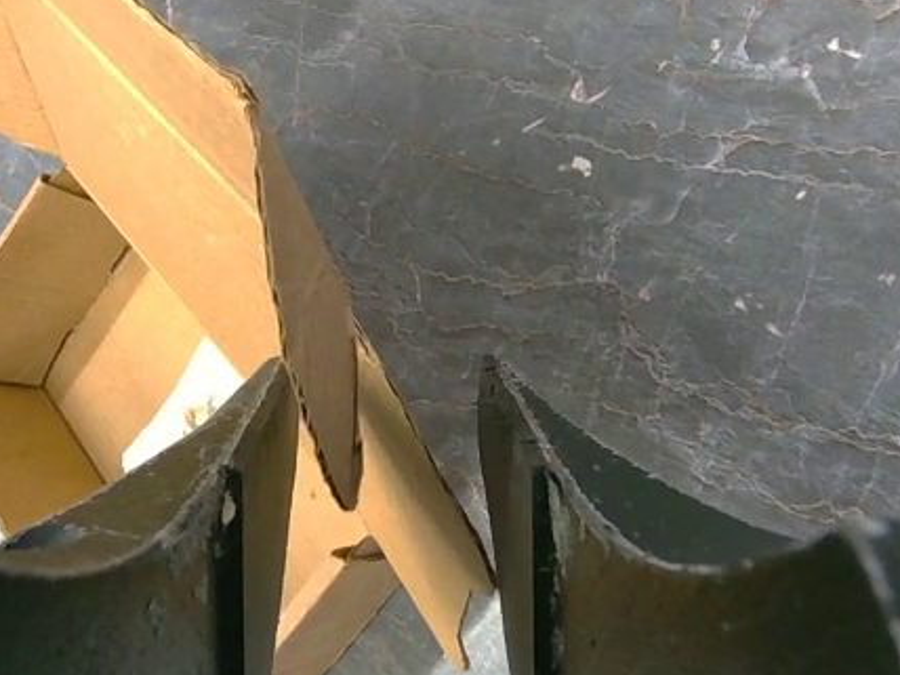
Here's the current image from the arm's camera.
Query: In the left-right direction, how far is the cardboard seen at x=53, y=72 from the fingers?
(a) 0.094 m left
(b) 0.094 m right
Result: a
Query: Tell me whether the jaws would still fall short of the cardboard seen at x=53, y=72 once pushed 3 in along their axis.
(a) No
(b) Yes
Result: b
